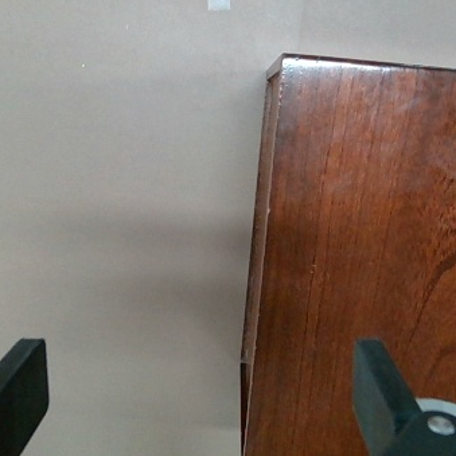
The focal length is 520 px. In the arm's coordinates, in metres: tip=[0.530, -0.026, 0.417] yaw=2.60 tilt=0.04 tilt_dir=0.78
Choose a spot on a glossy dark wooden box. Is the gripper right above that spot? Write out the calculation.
Glossy dark wooden box: at (436, 205)
Spot straight below the gripper: (227, 165)
Error right in the picture ≈ 0.156 m
Error up in the picture ≈ -0.003 m
Picture right, in the arm's axes = (cos(yaw), sin(yaw)) = (cos(2.60), sin(2.60)) = (-0.857, 0.516)
Picture up, in the arm's axes = (-sin(yaw), cos(yaw)) = (-0.516, -0.857)
Move = error right · picture right + error up · picture up = 0.156 · (-0.857, 0.516) + (-0.003) · (-0.516, -0.857) = (-0.132, 0.083) m
Goal = tip + move = (0.530, -0.026) + (-0.132, 0.083) = (0.398, 0.057) m
Distance to move = √((-0.132)² + 0.083²) = 0.156 m
Lined up (within 0.02 m)? 0.156 ≥ 0.02, so no
